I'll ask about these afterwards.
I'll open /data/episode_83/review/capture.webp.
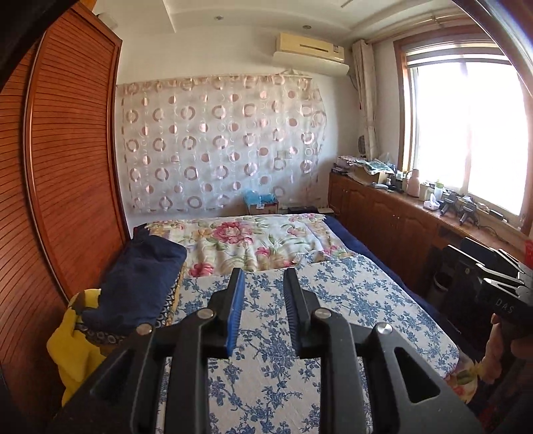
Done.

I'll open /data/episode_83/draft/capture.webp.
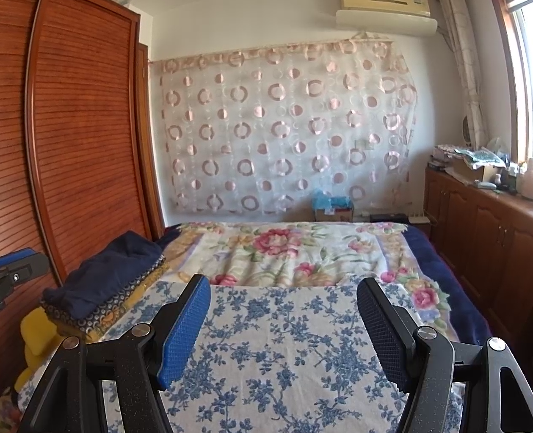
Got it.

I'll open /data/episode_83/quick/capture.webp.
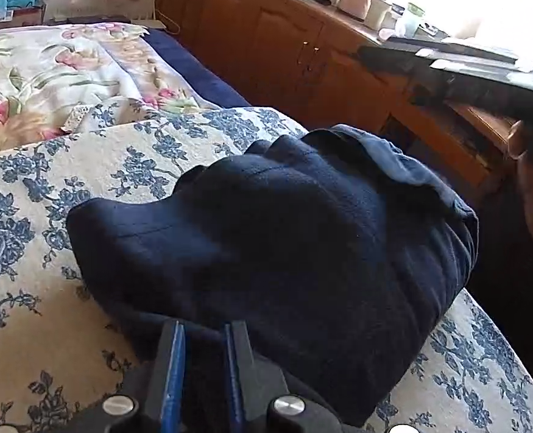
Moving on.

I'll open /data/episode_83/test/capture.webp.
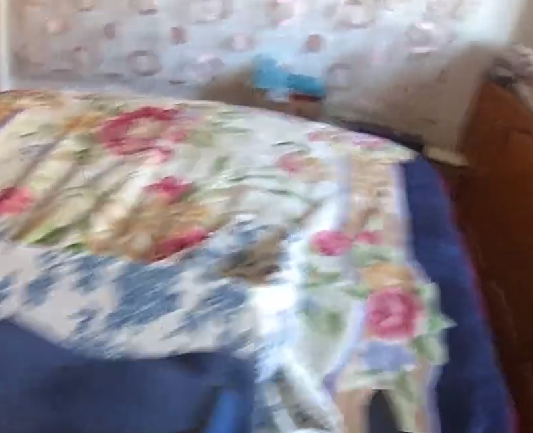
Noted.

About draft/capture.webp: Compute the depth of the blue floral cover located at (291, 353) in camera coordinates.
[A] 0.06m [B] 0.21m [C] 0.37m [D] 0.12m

[C]

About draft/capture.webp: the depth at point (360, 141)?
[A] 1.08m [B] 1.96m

[B]

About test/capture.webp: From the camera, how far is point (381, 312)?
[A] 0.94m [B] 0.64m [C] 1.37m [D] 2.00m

[B]

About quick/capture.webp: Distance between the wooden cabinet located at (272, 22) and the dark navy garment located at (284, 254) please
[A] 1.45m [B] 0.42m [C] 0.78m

[A]

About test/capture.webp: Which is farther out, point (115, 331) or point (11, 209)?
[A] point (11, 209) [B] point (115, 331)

[A]

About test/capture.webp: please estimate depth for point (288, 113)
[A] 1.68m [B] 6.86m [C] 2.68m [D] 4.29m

[A]

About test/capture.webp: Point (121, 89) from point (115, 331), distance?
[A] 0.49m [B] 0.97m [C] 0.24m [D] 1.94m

[D]

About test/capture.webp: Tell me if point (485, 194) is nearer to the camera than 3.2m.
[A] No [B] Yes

[B]

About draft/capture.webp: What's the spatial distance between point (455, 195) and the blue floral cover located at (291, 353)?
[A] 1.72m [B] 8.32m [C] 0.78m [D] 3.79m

[A]

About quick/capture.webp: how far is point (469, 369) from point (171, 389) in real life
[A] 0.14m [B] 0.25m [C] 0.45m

[B]

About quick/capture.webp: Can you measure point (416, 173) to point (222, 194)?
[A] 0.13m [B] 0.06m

[A]

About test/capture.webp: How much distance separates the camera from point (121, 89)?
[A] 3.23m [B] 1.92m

[B]

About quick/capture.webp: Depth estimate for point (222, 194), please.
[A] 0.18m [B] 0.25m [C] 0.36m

[A]

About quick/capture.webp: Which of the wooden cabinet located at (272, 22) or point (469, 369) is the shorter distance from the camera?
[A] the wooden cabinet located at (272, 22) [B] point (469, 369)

[B]

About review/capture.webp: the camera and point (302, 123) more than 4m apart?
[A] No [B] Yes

[A]

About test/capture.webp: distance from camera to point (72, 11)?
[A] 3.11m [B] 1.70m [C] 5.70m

[B]

